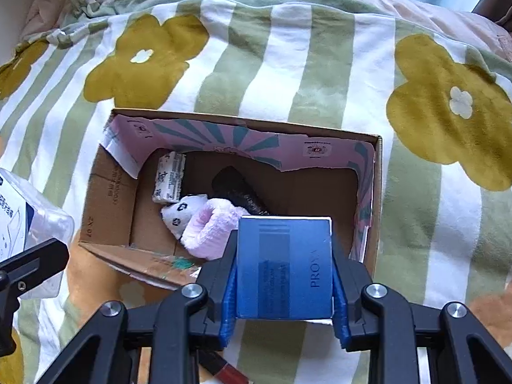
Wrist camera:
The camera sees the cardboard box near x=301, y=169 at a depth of 33.6 centimeters.
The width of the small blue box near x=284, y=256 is 3.2 centimeters.
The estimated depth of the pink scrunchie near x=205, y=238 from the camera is 25.9 centimeters.
